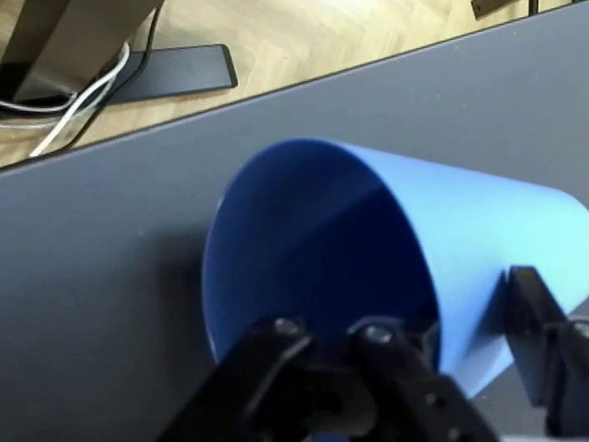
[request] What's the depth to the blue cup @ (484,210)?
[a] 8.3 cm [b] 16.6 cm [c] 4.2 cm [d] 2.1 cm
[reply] b
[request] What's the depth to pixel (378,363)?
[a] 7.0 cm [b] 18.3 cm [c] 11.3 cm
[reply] c
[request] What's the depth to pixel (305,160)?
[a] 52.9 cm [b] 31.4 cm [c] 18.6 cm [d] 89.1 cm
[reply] c
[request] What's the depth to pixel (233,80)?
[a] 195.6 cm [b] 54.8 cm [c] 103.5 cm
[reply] c
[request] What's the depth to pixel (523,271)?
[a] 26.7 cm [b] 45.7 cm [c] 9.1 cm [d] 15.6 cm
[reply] d
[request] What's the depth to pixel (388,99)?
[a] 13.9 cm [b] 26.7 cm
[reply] b
